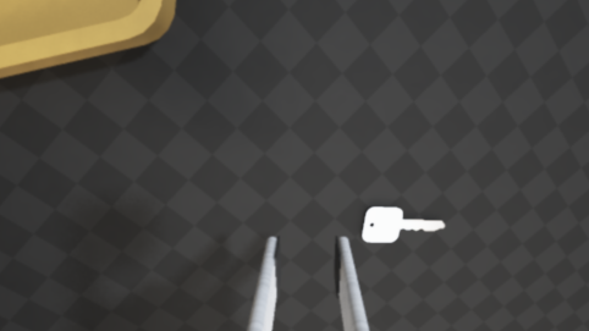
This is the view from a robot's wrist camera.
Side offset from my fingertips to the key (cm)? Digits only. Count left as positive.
-5.7
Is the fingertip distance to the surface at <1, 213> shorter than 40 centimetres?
Yes
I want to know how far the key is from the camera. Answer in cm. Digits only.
20.2
